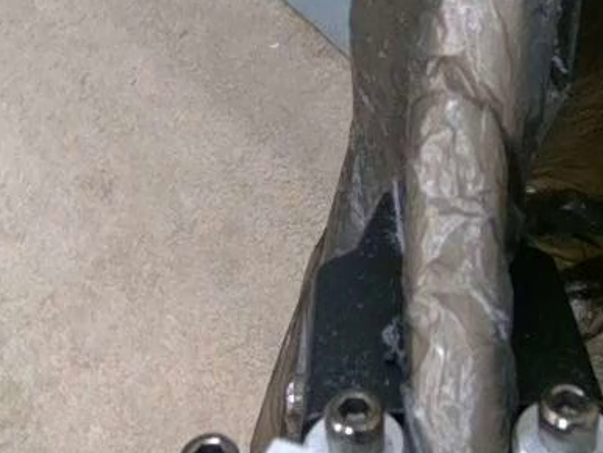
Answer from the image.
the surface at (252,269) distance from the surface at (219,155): 10.7 cm
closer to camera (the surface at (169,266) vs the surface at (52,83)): The surface at (169,266)
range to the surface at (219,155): 70.7 cm
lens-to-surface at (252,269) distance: 64.0 cm
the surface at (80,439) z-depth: 58.4 cm
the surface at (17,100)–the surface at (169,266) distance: 24.6 cm
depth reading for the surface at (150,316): 63.0 cm
